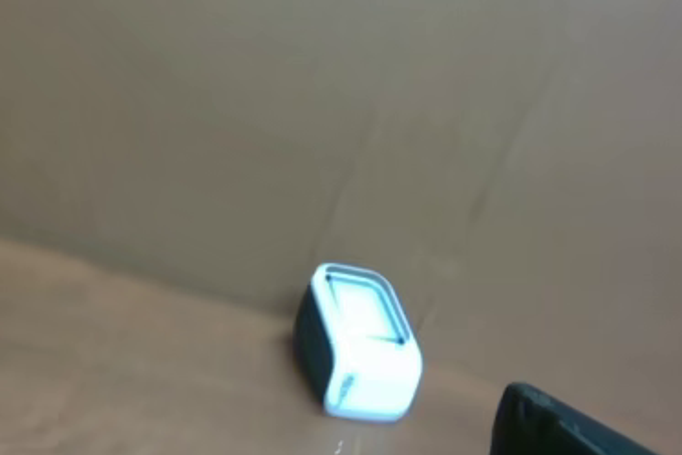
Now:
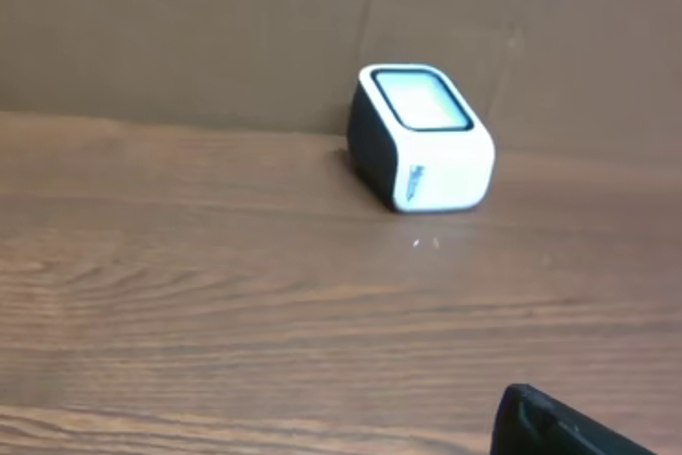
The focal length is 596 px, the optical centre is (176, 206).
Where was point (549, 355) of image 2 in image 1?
out of view
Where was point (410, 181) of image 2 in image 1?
[341, 389]
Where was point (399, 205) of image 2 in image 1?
[328, 409]
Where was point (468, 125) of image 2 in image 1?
[402, 339]
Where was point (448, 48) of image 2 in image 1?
[396, 262]
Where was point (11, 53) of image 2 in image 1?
[3, 181]
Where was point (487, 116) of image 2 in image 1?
[420, 329]
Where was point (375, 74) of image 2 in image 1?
[329, 272]
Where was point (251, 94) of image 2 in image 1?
[215, 264]
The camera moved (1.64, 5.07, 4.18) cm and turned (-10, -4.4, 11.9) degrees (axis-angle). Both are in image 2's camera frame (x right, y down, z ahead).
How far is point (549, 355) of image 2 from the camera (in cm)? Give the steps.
Same point in image 1: out of view, so can't triangulate
Depth by eye: about 35.3 cm
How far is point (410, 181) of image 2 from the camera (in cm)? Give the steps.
Same point in image 1: (341, 389)
Lens distortion: small
Without the rotation = (341, 389) rotated by (10, 4.4, -11.9) degrees = (409, 242)
Shift in y = 242 - 181 = 61 px
Pixels from centre = 242 - 206 = 36 px
Depth = (focal length * move down - pixels from centre * move ahead) / shift = (596 * 5.07 - 36 * 4.18) / 61 = (3021.72 - 150.48) / 61 = 2871.24 / 61 = 47.1 cm
